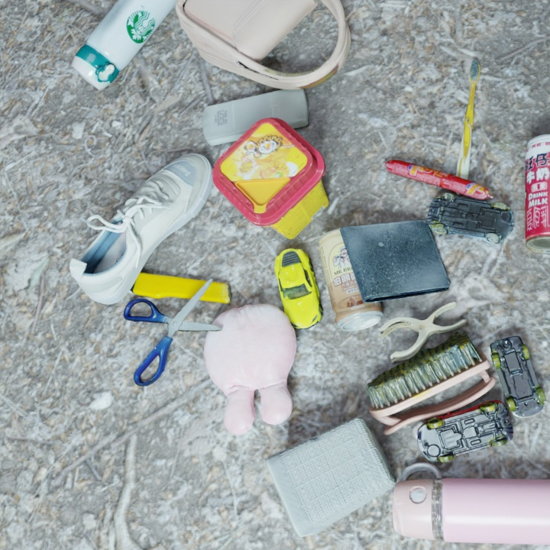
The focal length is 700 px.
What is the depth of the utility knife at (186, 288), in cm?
92.1
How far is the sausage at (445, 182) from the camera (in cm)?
87.8
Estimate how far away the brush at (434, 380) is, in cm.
79.4
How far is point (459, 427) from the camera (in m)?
0.764
